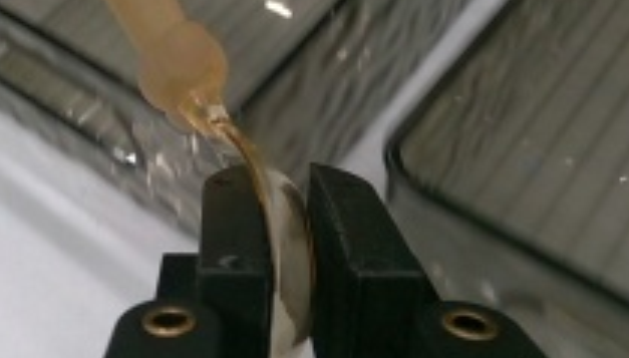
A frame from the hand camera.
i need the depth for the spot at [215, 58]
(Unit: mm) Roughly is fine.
about 105 millimeters
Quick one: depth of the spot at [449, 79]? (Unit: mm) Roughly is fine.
about 146 millimeters
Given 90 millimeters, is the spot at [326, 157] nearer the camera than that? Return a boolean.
false
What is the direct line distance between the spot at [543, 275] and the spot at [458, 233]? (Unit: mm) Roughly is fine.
about 17 millimeters
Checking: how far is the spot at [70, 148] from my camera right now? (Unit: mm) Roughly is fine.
about 221 millimeters
